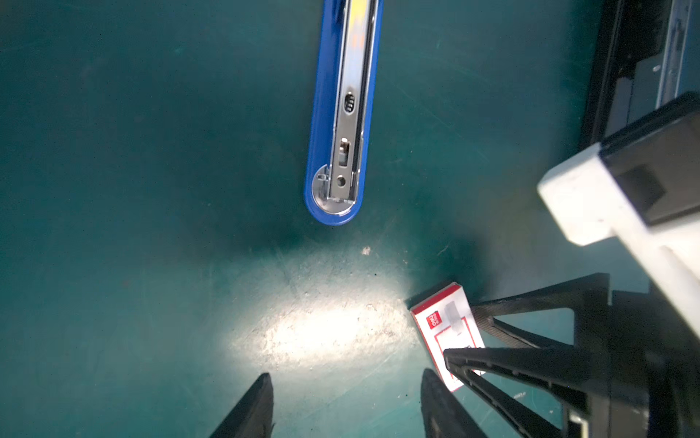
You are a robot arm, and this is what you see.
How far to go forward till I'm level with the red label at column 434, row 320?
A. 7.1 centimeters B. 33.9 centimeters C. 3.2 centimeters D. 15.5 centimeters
A
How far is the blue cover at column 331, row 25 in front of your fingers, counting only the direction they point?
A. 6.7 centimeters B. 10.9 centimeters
B
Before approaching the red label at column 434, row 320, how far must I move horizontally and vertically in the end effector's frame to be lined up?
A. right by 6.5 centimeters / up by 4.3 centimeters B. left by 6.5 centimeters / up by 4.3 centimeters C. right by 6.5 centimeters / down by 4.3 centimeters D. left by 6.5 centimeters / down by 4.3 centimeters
C
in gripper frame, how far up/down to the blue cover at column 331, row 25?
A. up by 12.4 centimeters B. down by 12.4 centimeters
A
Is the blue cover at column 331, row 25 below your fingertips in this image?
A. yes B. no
B
